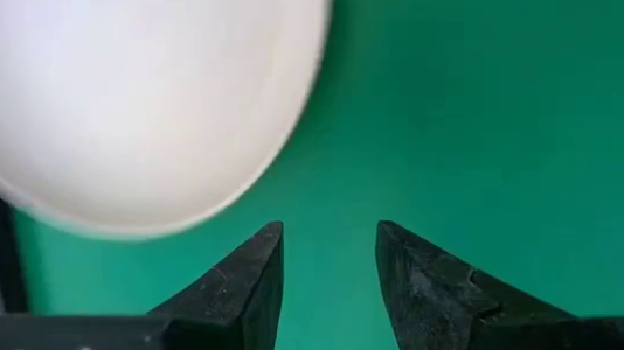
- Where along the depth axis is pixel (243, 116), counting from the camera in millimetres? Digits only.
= 167
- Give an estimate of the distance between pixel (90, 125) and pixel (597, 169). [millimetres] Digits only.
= 226
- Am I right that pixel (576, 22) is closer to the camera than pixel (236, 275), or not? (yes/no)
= no
